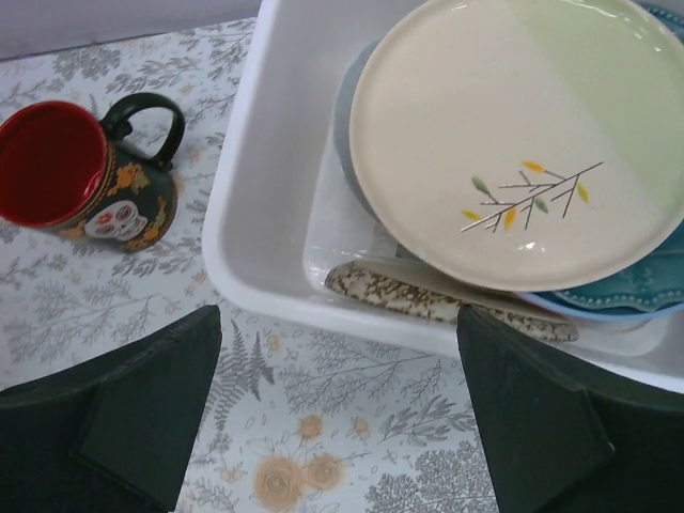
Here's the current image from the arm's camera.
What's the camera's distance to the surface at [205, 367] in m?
0.13 m

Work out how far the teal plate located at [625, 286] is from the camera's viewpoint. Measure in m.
0.25 m

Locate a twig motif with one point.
[537, 197]

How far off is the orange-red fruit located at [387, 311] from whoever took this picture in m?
not found

